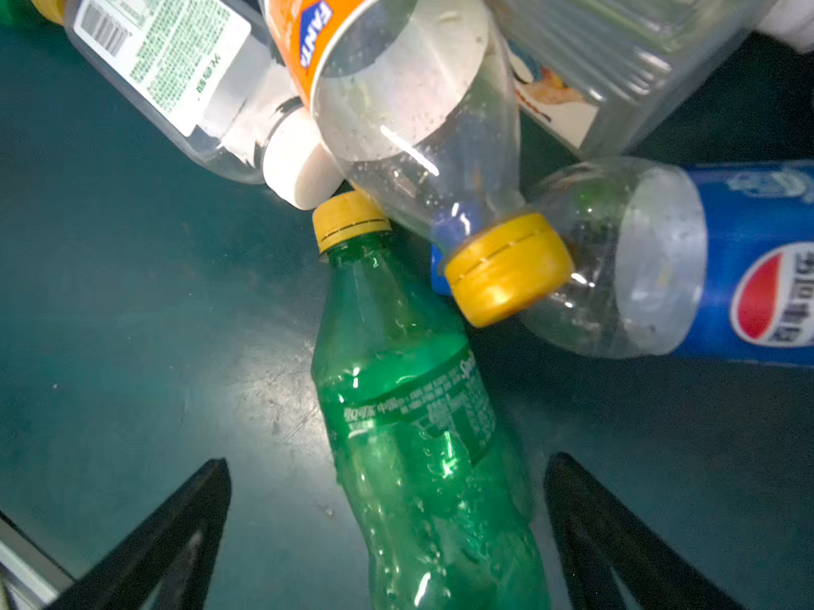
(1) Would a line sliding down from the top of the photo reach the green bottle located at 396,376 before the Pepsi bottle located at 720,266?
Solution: No.
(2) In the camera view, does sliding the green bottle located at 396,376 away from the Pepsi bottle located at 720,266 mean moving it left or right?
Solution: Left.
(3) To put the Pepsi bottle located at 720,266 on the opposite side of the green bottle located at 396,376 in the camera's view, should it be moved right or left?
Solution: Left.
